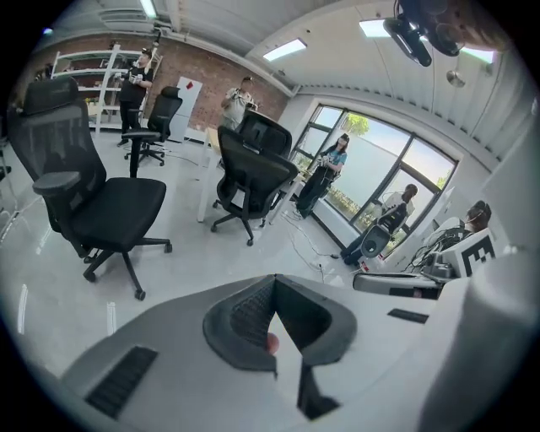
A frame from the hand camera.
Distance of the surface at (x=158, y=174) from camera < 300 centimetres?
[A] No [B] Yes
[B]
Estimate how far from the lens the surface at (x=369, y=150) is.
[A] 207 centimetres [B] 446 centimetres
[A]
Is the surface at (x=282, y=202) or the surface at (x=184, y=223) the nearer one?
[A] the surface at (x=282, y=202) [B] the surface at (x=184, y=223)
[B]
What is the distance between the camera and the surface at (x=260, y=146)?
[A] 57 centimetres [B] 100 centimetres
[A]
